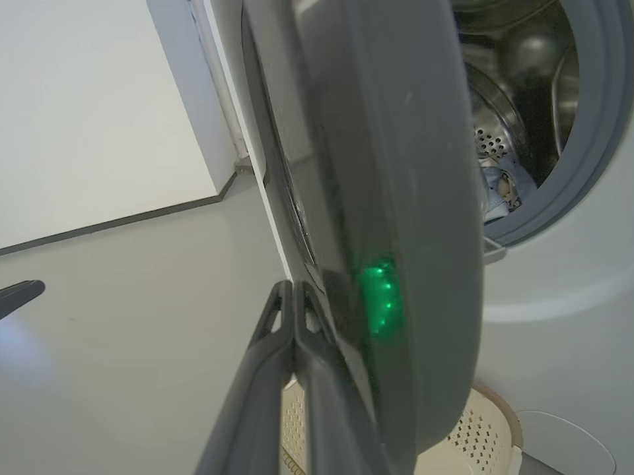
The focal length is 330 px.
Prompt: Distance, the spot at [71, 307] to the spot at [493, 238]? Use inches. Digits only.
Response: 47.4

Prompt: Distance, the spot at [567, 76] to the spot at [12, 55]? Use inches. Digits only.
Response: 67.5

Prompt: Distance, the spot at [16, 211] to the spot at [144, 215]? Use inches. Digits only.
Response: 27.4

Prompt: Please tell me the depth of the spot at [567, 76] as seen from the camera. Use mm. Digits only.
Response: 482

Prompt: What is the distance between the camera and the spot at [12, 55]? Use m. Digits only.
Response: 1.083

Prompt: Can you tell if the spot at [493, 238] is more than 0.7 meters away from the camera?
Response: no

